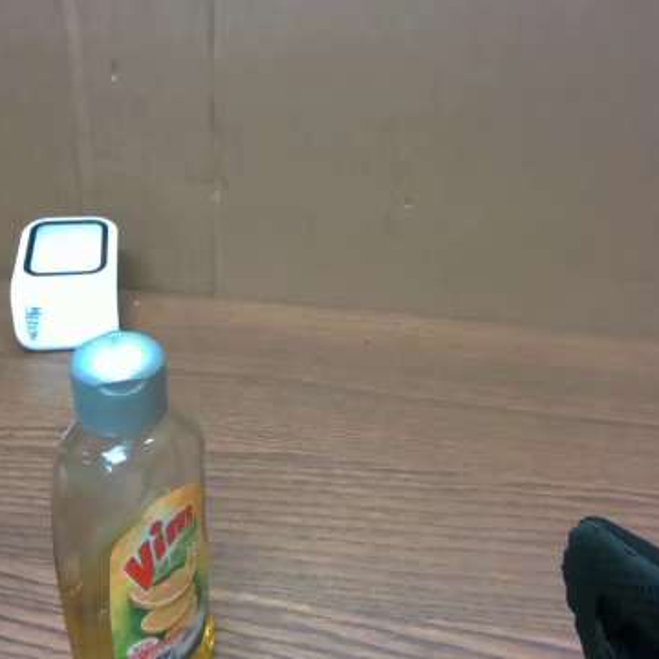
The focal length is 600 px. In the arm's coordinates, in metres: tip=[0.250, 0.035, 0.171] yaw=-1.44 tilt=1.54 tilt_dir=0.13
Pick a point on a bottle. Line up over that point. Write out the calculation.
Bottle: pixel (127, 484)
Spot straight below the gripper: below the picture
Gap right in the picture ≈ -0.050 m
Gap up in the picture ≈ 0.084 m
Picture right, in the arm's axes = (cos(yaw), sin(yaw)) = (cos(-1.44), sin(-1.44)) = (0.130, -0.991)
Picture up, in the arm's axes = (-sin(yaw), cos(yaw)) = (0.991, 0.130)
Move = gap right * picture right + gap up * picture up = -0.050 * (0.130, -0.991) + 0.084 * (0.991, 0.130) = (0.077, 0.060) m
New position = tip + move = (0.250, 0.035) + (0.077, 0.060) = (0.327, 0.095) m
Distance to move = sqrt(0.077^2 + 0.060^2) = 0.098 m
Already lined up (within 0.02 m)? 0.098 >= 0.02, so no
